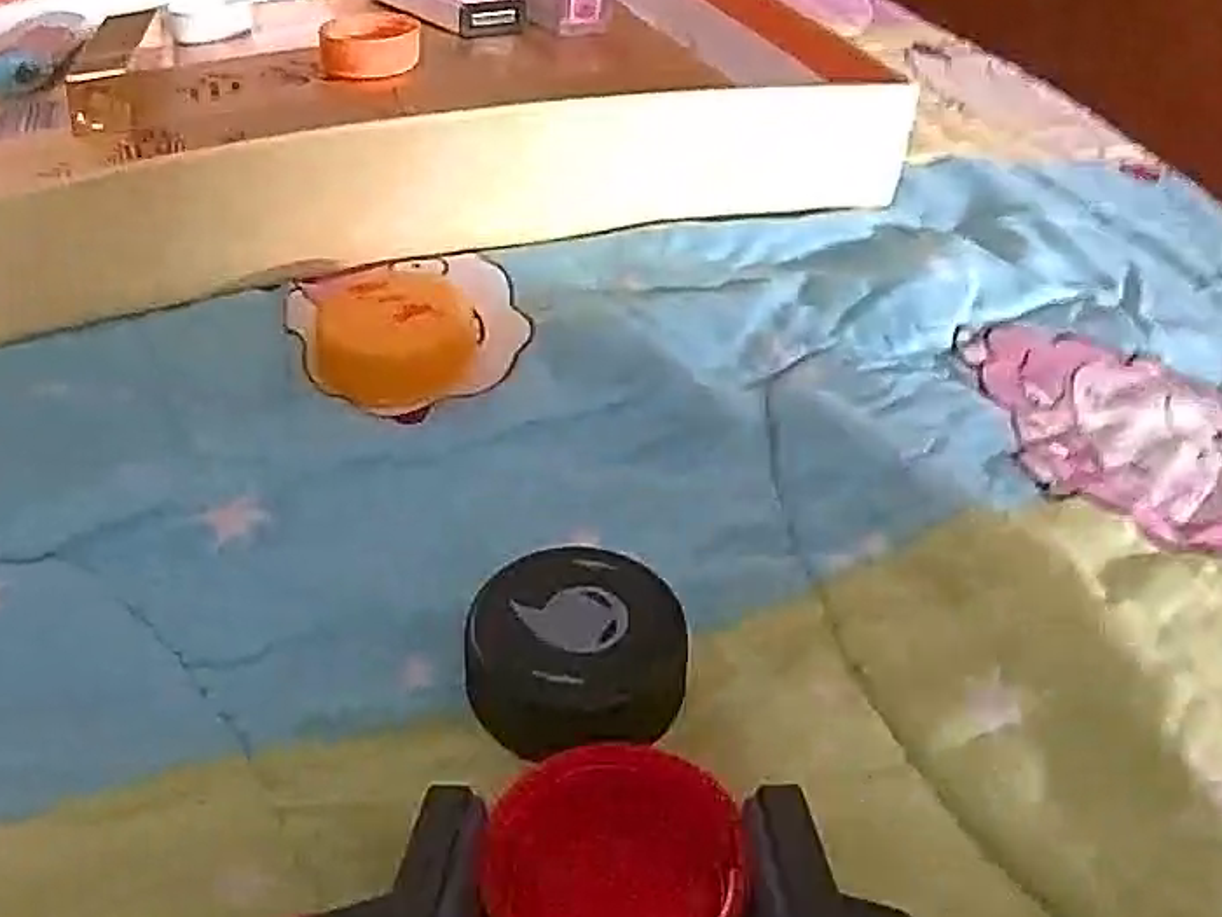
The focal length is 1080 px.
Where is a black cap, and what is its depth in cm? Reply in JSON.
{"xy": [578, 666], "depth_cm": 13.4}
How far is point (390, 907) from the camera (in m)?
0.097
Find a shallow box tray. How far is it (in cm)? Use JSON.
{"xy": [318, 212], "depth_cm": 20.7}
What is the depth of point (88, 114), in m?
0.249
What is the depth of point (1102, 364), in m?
0.218
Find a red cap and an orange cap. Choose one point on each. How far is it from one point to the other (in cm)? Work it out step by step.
Red cap: at (611, 893), depth ≈ 11.5 cm
Orange cap: at (393, 344), depth ≈ 18.4 cm
Gap across the image ≈ 8.3 cm
Depth gap = 18.4 - 11.5 = 6.9 cm
Total distance = sqrt(gap across the image^2 + depth gap^2) = sqrt(8.3^2 + 6.9^2) = 10.8 cm
